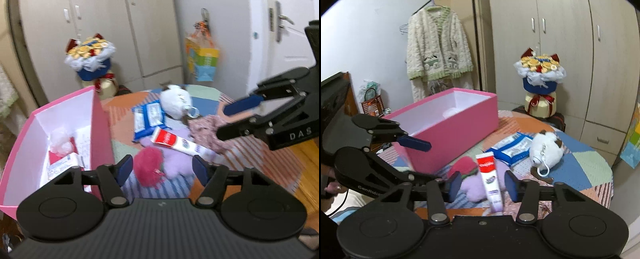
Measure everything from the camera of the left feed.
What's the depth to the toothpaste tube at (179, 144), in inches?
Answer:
9.8 inches
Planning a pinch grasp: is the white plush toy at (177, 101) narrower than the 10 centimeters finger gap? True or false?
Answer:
true
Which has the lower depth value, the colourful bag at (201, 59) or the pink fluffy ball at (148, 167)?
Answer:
the pink fluffy ball
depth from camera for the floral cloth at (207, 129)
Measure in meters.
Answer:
0.285 meters
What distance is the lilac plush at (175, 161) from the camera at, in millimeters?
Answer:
239 millimeters
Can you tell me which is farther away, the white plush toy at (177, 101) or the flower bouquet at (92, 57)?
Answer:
the flower bouquet
